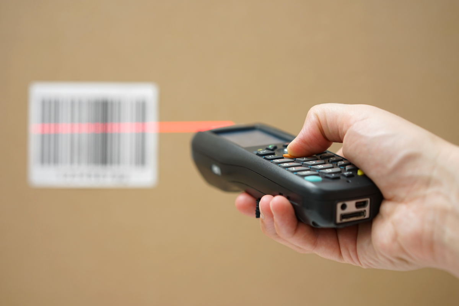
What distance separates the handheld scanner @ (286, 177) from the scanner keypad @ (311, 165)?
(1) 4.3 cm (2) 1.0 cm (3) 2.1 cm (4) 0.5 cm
3

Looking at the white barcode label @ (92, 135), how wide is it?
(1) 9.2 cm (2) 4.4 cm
1

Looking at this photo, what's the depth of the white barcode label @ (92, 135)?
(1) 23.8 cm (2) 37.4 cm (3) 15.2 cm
2

